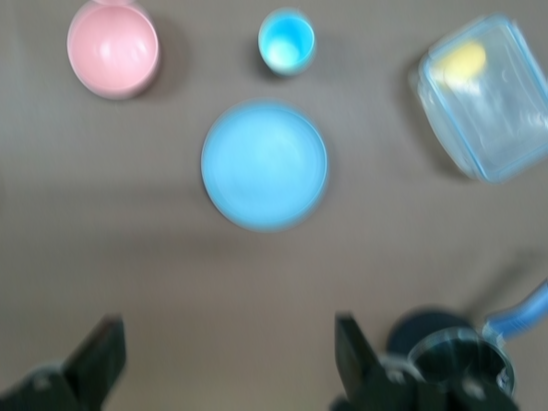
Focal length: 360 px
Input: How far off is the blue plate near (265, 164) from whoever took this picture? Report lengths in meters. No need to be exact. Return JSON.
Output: {"answer_m": 0.59}
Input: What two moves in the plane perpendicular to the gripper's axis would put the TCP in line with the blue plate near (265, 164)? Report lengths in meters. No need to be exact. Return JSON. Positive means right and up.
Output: {"right_m": 0.03, "up_m": 0.05}
